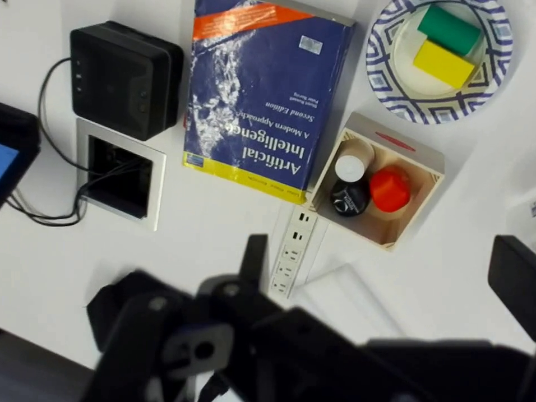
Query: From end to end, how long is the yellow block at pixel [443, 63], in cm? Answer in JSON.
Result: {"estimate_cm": 6.2}
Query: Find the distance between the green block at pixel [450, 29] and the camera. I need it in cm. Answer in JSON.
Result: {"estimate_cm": 44.1}
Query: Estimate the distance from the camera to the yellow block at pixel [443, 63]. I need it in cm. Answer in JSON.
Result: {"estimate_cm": 45.5}
